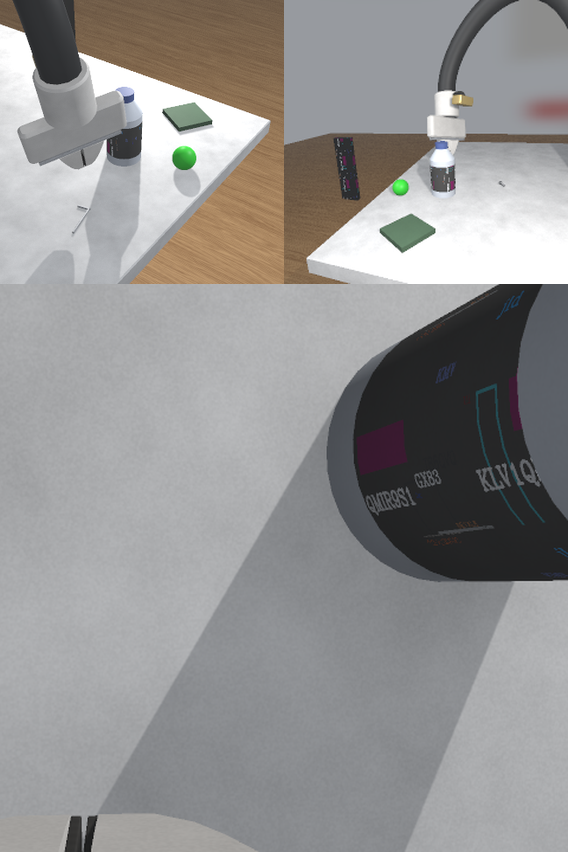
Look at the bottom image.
**can u tell if the bottle at (x=505, y=439) is left or right of gripper**
right

**Wrist camera view: which way, up or down, to aim the gripper at the bottle at (x=505, y=439)?**
up

**What distance separates the bottle at (x=505, y=439) from the camera? (Unit: cm) A rough figure will do. Leave out the unit.**
14

